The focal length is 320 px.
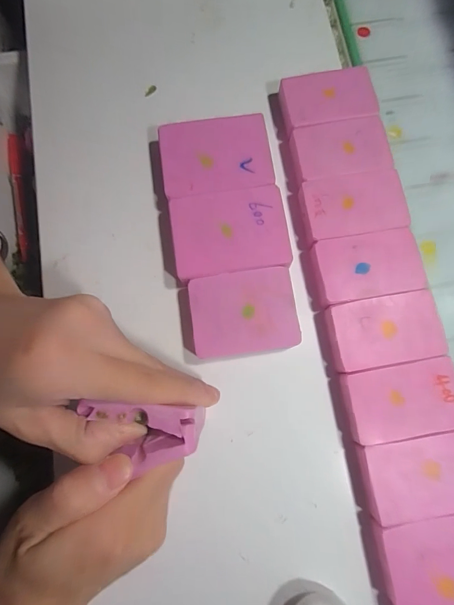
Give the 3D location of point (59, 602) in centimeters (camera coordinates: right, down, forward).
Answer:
(-7.7, 14.0, 15.0)

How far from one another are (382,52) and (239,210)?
0.185 m

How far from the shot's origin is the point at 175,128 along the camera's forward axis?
240 mm

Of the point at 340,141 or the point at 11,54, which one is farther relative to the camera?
the point at 11,54

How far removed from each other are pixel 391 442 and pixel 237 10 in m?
0.365

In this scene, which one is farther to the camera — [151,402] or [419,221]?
[419,221]

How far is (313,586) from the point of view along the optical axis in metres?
0.190

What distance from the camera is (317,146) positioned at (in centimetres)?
23.4

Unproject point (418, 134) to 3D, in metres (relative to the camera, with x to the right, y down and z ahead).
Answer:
(0.148, -0.129, 0.246)

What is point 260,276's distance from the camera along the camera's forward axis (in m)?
0.215

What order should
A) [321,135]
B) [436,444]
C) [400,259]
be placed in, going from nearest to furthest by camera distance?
[436,444]
[400,259]
[321,135]

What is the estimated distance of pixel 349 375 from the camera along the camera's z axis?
0.200m

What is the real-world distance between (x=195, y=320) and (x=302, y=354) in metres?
0.076

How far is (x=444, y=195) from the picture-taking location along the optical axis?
232 millimetres

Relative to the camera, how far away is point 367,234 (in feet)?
0.712

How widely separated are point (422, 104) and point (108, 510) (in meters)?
0.336

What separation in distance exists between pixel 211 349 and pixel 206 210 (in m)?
0.094

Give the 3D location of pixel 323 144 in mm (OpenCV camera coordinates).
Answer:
(70, -113, 234)

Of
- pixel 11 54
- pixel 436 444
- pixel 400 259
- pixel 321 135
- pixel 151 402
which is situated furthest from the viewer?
pixel 11 54

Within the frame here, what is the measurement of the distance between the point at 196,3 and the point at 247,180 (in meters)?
0.187

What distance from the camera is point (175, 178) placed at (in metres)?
0.227

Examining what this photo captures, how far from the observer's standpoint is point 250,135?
0.769 feet

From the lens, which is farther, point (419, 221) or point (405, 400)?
point (419, 221)
